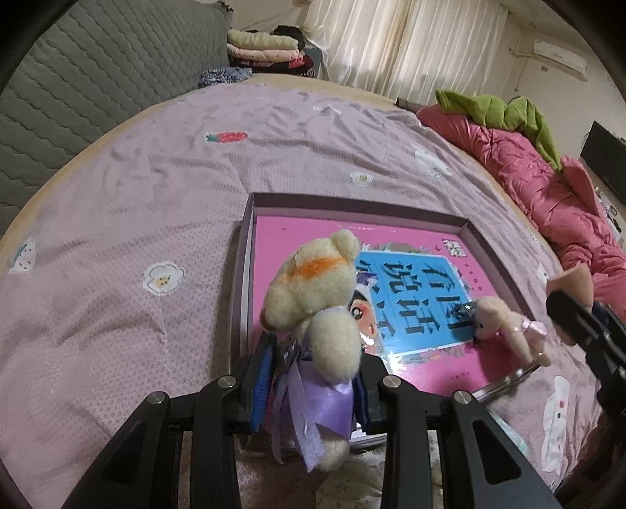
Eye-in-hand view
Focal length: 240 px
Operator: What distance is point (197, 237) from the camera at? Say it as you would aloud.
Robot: Twenty-one centimetres
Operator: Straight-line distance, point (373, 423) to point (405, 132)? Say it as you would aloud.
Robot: Seventy-two centimetres
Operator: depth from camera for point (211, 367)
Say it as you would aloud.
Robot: Fourteen centimetres
